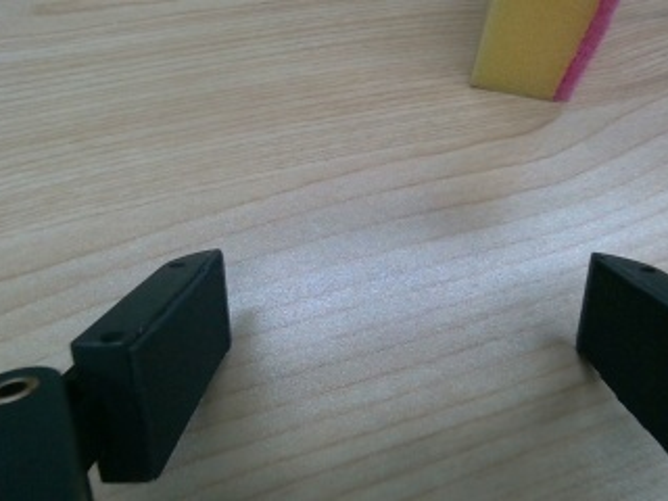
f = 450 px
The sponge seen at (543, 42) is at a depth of 12.1cm.
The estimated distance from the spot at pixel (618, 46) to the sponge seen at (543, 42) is 4.7cm.
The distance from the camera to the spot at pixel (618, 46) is 14.6cm.
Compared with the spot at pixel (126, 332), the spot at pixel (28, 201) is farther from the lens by 6.2cm.
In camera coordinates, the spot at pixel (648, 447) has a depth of 9.0cm.
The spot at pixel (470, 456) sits 9.1cm from the camera.
